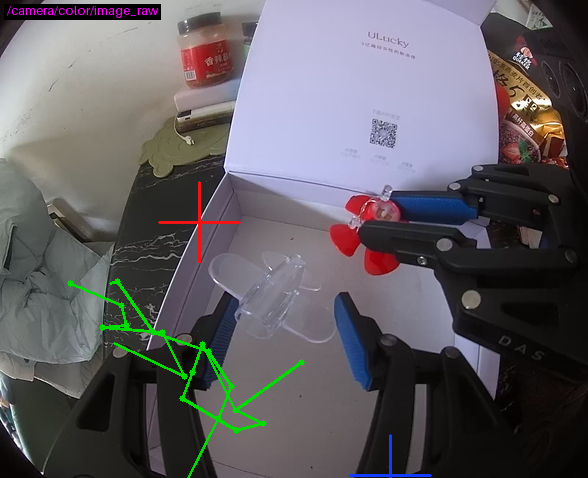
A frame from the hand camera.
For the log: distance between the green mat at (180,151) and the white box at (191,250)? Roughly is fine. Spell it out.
twenty centimetres
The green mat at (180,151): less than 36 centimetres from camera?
yep
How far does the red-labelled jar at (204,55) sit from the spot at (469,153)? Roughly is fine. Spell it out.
thirty-one centimetres
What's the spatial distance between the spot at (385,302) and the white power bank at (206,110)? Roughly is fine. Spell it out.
thirty-two centimetres
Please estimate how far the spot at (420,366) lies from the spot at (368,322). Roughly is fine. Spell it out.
three centimetres
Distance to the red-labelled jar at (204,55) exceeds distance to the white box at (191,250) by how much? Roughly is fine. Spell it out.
seven centimetres
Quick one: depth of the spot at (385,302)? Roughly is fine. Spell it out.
sixteen centimetres
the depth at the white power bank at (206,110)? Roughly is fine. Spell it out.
twenty-seven centimetres
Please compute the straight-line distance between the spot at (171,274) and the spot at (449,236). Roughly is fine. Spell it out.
twenty-one centimetres
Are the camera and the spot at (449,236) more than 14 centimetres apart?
nope
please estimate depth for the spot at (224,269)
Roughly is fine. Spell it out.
twelve centimetres
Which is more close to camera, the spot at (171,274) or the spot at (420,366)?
the spot at (420,366)
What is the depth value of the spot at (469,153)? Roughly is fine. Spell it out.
twelve centimetres
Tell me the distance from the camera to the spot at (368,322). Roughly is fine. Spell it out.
nine centimetres
